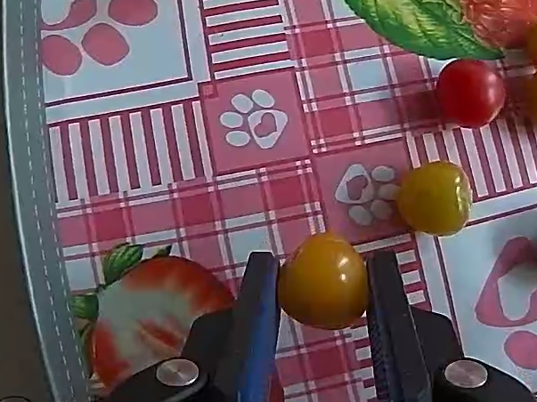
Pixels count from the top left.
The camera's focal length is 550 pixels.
- If the photo were rotated 90 degrees clockwise, which would be further left: the orange cherry tomato at (x=323, y=281) or the yellow-green tomato at (x=435, y=197)?
= the orange cherry tomato
- After applying np.flipud to the image, which would appear higher, the yellow-green tomato at (x=435, y=197) or the orange cherry tomato at (x=323, y=281)?
= the orange cherry tomato
- Turn this picture upside down. Is the yellow-green tomato at (x=435, y=197) then on the left or right of the orange cherry tomato at (x=323, y=281)?
= left
- To help a person at the camera spot the yellow-green tomato at (x=435, y=197), should I tell them it's right or left of the orange cherry tomato at (x=323, y=281)?
= right
